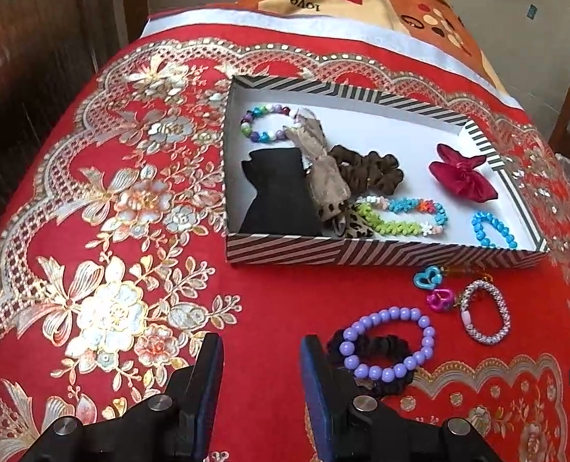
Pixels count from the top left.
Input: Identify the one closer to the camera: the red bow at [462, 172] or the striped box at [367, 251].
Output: The striped box.
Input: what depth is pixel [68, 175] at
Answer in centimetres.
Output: 25.7 centimetres.
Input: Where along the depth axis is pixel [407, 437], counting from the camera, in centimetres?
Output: 6.1 centimetres.
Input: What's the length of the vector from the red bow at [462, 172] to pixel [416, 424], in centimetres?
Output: 32.2 centimetres.
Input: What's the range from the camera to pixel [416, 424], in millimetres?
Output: 70 millimetres.
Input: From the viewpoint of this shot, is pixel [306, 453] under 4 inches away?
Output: No.
